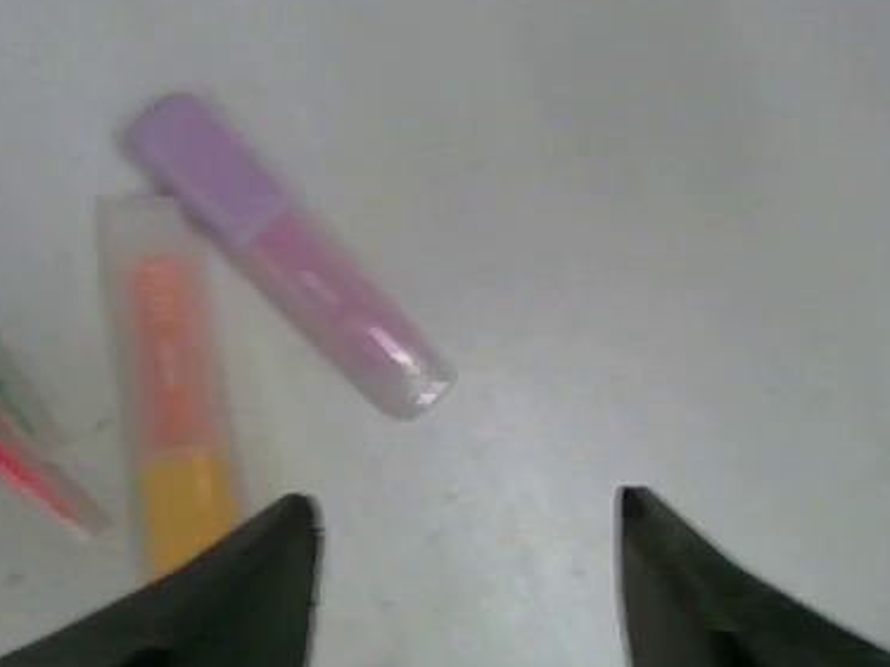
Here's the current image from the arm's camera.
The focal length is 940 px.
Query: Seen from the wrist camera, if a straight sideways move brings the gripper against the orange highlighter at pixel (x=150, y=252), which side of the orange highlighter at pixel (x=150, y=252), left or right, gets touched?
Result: right
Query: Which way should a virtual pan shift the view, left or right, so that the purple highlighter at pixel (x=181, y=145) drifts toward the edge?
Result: right
